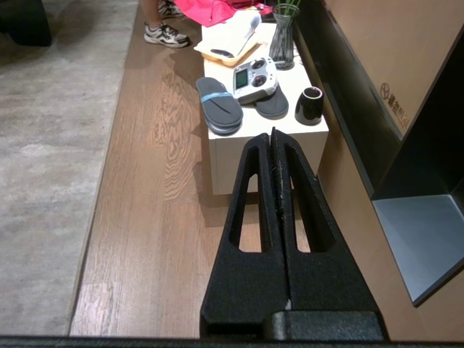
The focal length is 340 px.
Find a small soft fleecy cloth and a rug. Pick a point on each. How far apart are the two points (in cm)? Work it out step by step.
Small soft fleecy cloth: pixel (221, 108), depth ≈ 108.3 cm
Rug: pixel (8, 110), depth ≈ 168.1 cm
Offset across the image ≈ 108.6 cm
Depth offset = 168.1 − 108.3 = 59.8 cm
Total distance = √(offset across the image² + depth offset²) = √(108.6² + 59.8²) = 124.0 cm
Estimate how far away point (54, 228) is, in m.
1.258
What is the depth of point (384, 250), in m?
0.875
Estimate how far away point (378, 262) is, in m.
0.914
